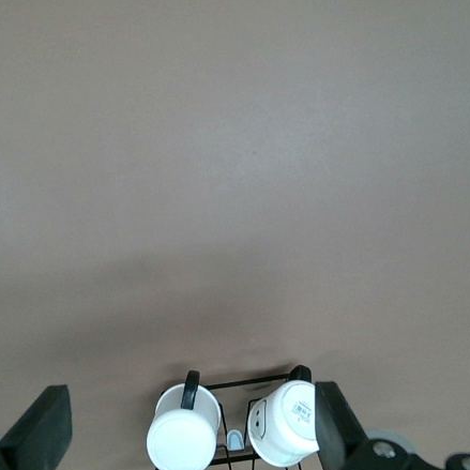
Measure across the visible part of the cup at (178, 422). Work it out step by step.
Real span ≈ 8.2 cm
Edges: (154, 416), (216, 432)
Span in the image = √((216 − 154)² + (432 − 416)²) = 64 px
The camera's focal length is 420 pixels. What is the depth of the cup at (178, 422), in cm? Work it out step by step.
Depth = focal length × real span / span in the image = 420 × 8.2 / 64 = 53.8 cm
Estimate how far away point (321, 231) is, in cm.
62.6
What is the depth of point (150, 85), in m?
0.601
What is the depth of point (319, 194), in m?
0.619
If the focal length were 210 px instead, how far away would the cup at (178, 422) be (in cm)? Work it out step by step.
Depth = focal length × real span / span in the image = 210 × 8.2 / 64 = 26.9 cm
